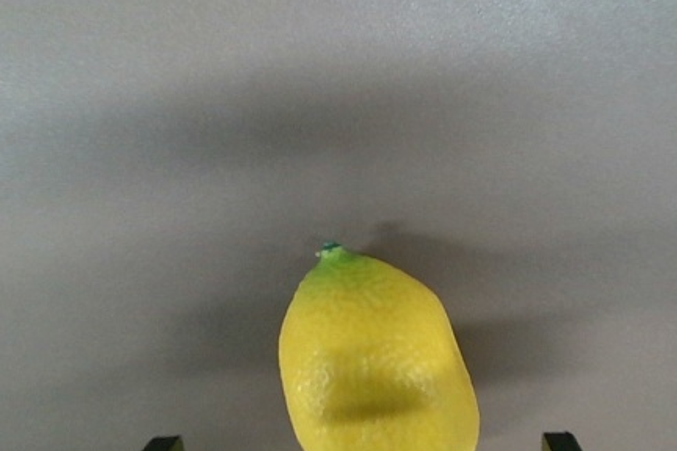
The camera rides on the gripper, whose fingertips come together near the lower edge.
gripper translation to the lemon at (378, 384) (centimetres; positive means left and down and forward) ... (-0.3, -0.9, 1.8)
